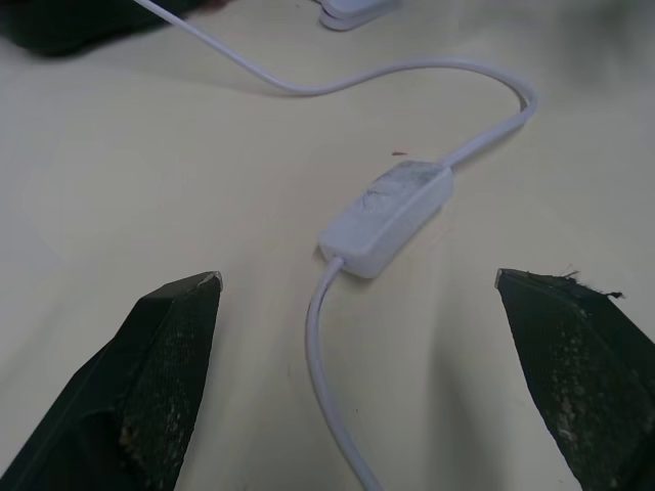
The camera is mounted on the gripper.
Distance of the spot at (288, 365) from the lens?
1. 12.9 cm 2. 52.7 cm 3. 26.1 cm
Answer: 1. 12.9 cm
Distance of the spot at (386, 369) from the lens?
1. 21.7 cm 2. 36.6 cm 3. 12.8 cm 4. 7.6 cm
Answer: 3. 12.8 cm
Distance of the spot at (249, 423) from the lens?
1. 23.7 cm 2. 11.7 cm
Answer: 2. 11.7 cm
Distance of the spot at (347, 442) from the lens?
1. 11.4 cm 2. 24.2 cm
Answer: 1. 11.4 cm
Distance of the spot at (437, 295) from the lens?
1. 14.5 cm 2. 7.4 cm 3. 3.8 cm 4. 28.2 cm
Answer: 1. 14.5 cm
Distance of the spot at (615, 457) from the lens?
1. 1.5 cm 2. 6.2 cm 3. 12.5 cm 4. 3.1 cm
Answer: 2. 6.2 cm
